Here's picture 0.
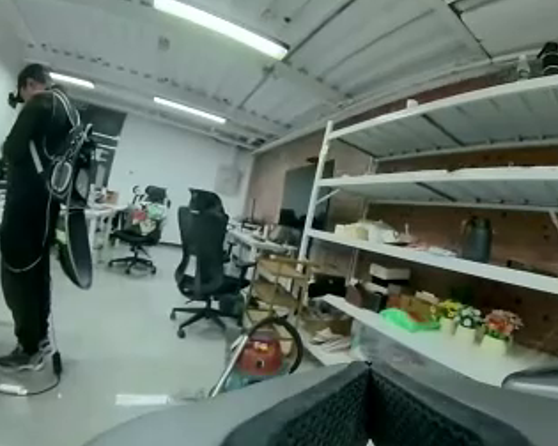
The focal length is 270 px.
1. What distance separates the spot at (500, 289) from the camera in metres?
1.23 m or so.
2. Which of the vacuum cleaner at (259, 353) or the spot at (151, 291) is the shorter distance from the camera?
Should be the vacuum cleaner at (259, 353).
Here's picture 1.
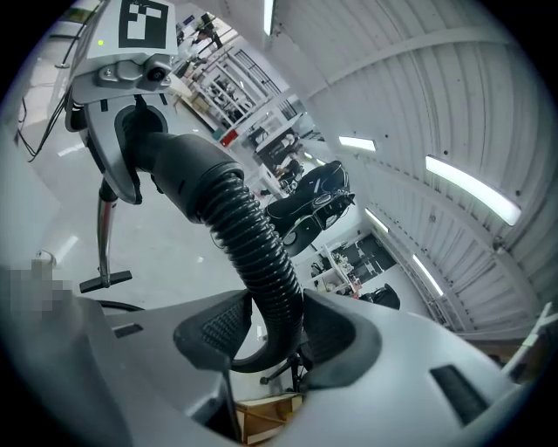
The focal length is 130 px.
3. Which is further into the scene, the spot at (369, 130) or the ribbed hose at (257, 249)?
That's the spot at (369, 130).
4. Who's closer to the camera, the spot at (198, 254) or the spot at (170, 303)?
The spot at (170, 303) is in front.
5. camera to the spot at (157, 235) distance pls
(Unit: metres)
That's 0.79 m.
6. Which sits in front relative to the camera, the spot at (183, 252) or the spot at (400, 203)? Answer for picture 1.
It's the spot at (183, 252).
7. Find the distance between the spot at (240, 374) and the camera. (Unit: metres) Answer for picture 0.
It's roughly 1.21 m from the lens.
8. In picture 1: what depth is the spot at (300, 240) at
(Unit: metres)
Looks like 1.23 m.
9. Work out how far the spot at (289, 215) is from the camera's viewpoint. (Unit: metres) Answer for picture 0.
That's 3.21 m.
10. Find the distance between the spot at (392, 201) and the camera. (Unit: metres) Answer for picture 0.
Somewhere near 2.22 m.
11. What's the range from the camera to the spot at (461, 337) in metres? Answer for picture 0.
About 1.08 m.
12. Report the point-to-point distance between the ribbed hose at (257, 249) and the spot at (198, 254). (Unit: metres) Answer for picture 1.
They're about 1.19 m apart.
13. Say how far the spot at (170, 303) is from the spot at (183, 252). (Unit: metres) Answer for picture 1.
Close to 0.42 m.
